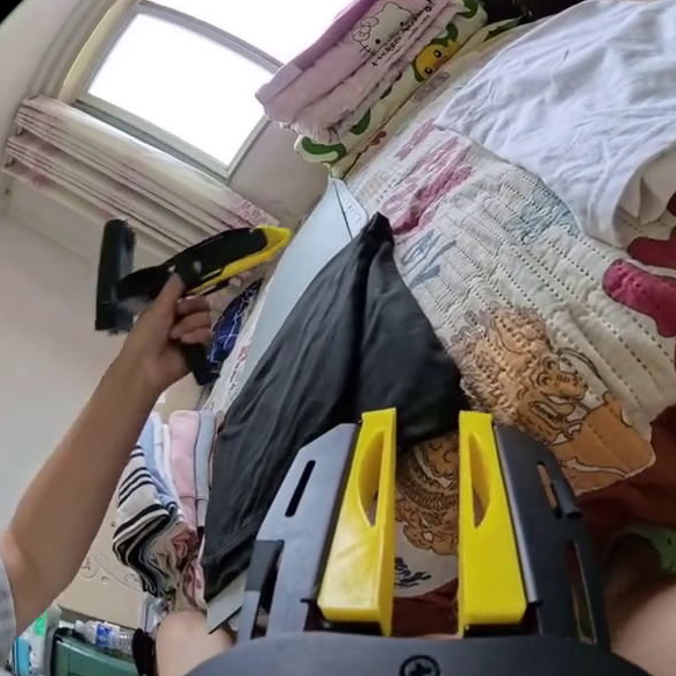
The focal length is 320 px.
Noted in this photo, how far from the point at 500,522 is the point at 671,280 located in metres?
0.13

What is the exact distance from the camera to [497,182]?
22.3cm

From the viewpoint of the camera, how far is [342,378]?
0.21 metres

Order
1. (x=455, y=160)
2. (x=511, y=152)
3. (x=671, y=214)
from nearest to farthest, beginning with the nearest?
(x=671, y=214) → (x=511, y=152) → (x=455, y=160)

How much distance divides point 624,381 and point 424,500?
0.12 metres

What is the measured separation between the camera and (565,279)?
5.49 inches

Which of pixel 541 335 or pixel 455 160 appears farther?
pixel 455 160

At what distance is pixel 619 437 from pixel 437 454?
9.5 cm

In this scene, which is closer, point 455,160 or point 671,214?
point 671,214

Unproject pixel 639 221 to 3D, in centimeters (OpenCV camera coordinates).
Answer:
(13.4, -6.7, 10.9)

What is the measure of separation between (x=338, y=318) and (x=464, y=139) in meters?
0.29

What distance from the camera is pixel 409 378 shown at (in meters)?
0.17

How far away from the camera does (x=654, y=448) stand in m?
0.11

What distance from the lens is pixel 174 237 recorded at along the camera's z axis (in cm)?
181.9

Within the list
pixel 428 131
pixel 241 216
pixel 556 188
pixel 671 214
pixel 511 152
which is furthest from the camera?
pixel 241 216

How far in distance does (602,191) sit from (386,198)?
40.0 centimetres

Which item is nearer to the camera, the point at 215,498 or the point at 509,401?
the point at 509,401

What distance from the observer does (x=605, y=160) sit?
0.11 m

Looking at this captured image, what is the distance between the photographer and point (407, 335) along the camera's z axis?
19.5 cm

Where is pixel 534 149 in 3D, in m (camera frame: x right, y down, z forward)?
(0.116, -0.133, 0.176)

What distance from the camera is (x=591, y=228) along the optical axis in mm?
128

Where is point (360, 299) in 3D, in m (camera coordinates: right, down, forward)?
(0.018, -0.032, 0.274)

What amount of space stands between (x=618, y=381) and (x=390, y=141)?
879mm
